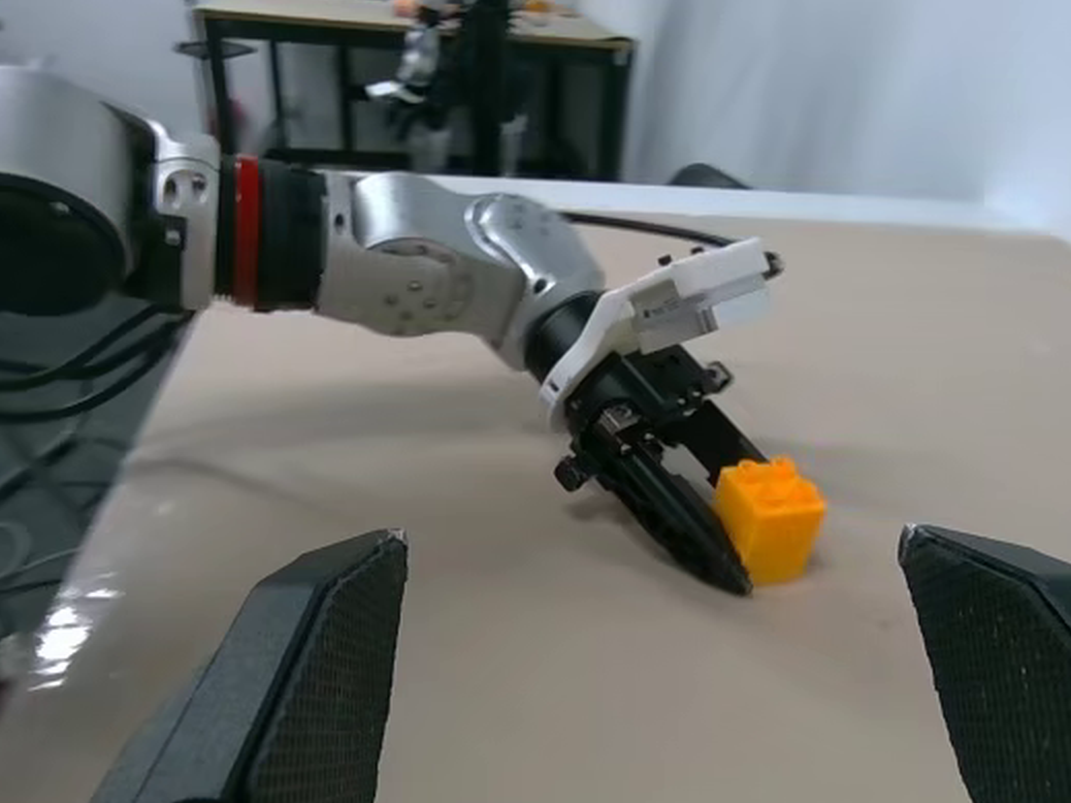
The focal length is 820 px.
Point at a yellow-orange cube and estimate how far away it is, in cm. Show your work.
Position in the image: (768, 508)
Edges: (747, 461), (804, 571)
Span in the image = sqrt((804 - 747)^2 + (571 - 461)^2) = 124 px
Real span: about 5.2 cm
Depth = focal length * real span / span in the image = 820 * 5.2 / 124 = 34.4 cm
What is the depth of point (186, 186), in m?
0.30
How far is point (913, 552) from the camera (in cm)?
10.1
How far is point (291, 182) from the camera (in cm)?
32.1
